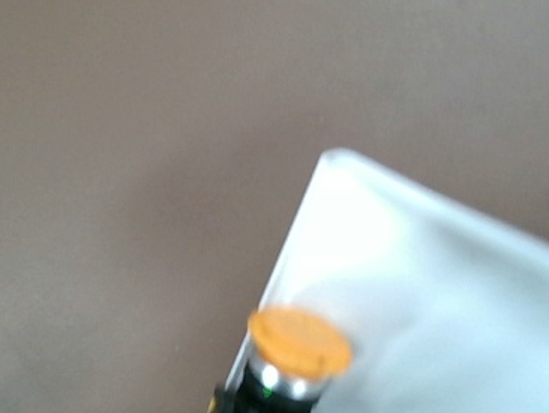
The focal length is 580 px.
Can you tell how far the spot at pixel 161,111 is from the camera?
Somewhere near 45.0 cm.

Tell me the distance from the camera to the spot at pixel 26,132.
48.1 cm, roughly.

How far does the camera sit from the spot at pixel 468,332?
Roughly 22.5 cm.

